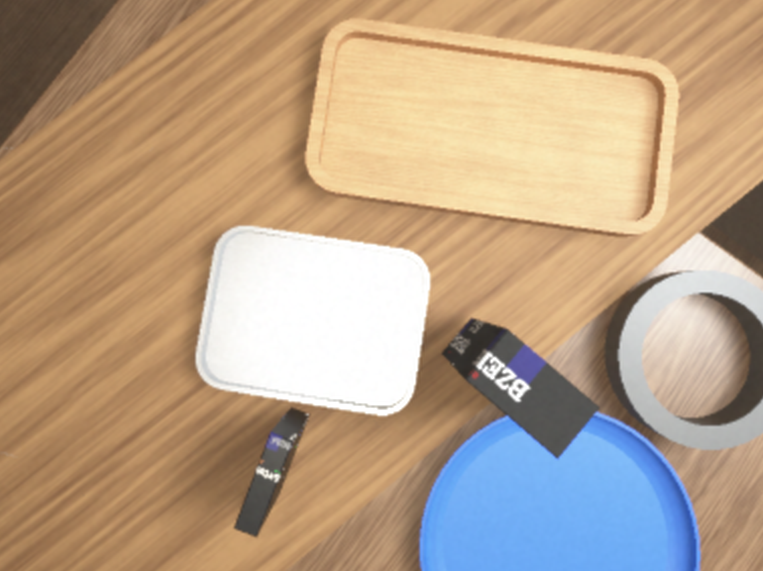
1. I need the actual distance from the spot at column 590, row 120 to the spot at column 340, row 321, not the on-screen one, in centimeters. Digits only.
19.8
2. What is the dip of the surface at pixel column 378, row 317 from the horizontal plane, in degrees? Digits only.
0
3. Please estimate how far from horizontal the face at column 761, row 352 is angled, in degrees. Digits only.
89
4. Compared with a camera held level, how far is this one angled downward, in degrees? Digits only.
89
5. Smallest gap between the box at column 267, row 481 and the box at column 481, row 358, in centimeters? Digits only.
8.8
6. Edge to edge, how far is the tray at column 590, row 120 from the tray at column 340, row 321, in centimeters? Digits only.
2.7
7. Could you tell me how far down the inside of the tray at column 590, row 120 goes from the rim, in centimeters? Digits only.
1.0
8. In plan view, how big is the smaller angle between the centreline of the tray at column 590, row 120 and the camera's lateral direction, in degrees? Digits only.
8
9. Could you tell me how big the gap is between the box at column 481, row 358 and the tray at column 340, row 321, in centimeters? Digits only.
1.4
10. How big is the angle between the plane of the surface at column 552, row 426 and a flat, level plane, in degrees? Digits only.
0
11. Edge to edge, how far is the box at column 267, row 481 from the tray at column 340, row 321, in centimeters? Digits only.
0.6
